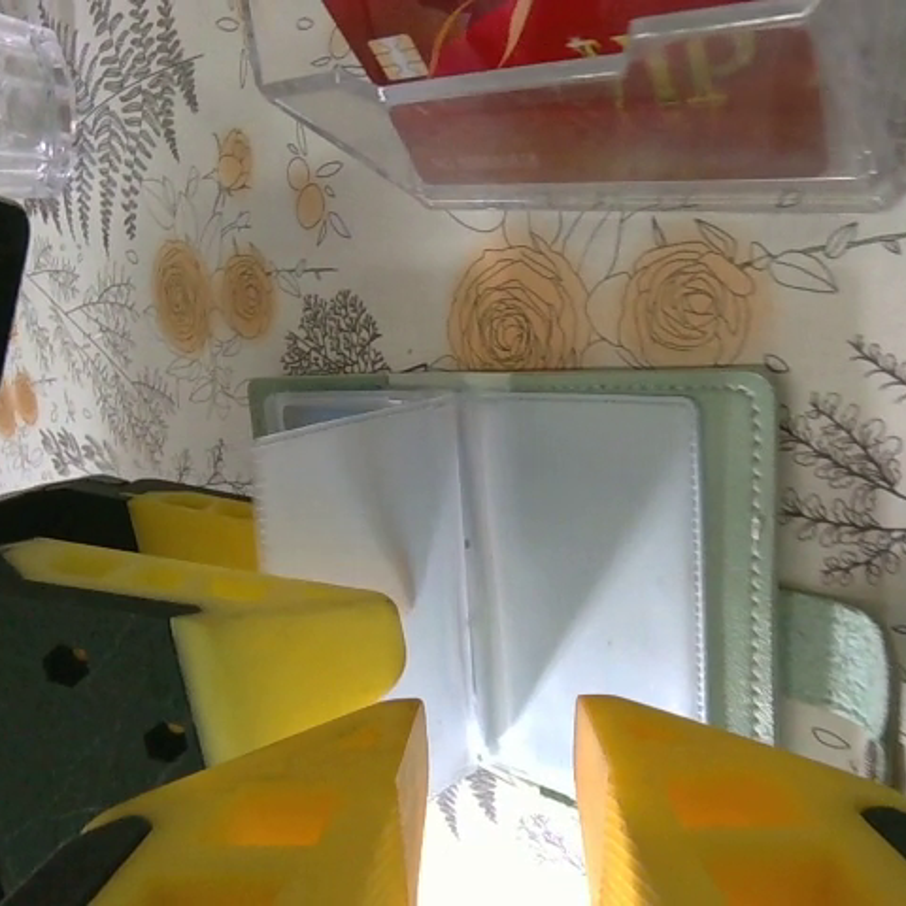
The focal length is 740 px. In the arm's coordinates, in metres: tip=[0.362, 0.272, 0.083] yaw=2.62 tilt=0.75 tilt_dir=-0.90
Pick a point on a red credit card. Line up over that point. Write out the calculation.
Red credit card: pixel (638, 104)
Spot straight below the gripper: (719, 588)
Error right in the image ≈ -0.007 m
Error up in the image ≈ 0.085 m
Image right, in the arm's axes = (cos(yaw), sin(yaw)) = (cos(2.62), sin(2.62)) = (-0.867, 0.498)
Image up, in the arm's axes = (-sin(yaw), cos(yaw)) = (-0.498, -0.867)
Move = error right × image right + error up × image up = -0.007 × (-0.867, 0.498) + 0.085 × (-0.498, -0.867) = (-0.036, -0.077) m
Target = tip + move = (0.362, 0.272) + (-0.036, -0.077) = (0.326, 0.195) m
Distance to move = √((-0.036)² + (-0.077)²) = 0.085 m
Lined up before moving (within 0.02 m)? 0.085 ≥ 0.02, so no
